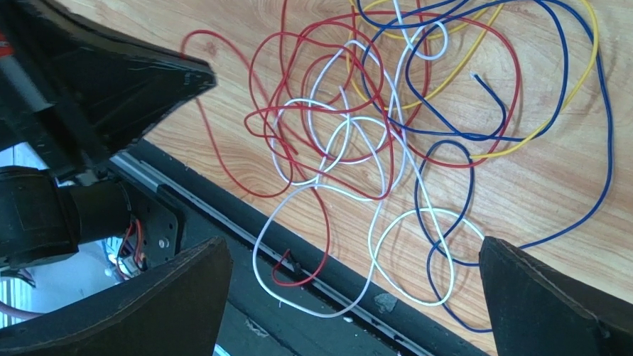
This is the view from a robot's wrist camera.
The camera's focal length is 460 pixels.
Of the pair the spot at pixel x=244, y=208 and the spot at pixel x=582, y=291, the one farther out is the spot at pixel x=244, y=208.
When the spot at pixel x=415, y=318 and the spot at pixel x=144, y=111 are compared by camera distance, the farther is the spot at pixel x=415, y=318.
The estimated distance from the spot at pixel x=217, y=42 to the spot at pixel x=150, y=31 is 0.10 m.
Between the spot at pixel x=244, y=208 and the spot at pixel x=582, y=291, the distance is 0.36 m.
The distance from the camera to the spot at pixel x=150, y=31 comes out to 0.46 m.
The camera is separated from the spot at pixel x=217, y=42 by 0.40 m.
